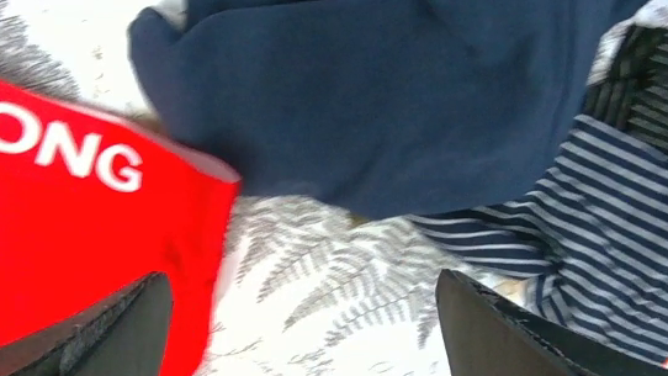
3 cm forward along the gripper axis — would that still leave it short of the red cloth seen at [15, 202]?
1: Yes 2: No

1

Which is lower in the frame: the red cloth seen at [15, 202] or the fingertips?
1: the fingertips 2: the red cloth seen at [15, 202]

1

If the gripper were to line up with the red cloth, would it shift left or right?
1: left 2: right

1

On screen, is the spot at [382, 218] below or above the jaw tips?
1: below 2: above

2

